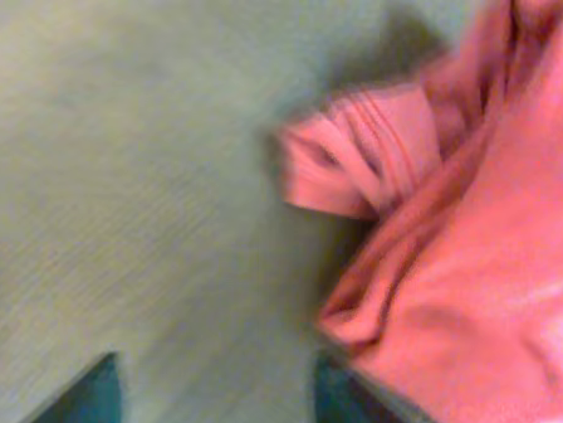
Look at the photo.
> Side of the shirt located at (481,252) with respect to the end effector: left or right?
Right.
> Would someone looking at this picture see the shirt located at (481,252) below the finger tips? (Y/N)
N.
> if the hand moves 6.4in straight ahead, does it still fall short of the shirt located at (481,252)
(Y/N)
N.
